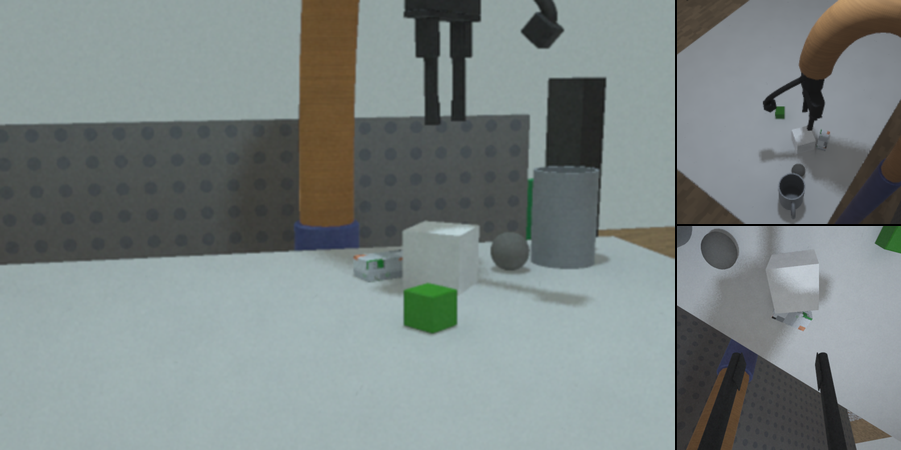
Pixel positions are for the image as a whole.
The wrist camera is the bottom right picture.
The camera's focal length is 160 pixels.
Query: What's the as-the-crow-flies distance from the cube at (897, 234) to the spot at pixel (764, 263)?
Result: 168 millimetres
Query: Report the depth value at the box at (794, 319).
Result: 267 millimetres
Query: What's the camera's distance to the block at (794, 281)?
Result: 184 millimetres
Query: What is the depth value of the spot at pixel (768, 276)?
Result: 181 millimetres
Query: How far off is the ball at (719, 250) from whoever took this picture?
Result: 182 millimetres
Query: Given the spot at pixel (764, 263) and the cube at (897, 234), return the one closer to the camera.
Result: The cube at (897, 234)
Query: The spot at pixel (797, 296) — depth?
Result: 197 millimetres
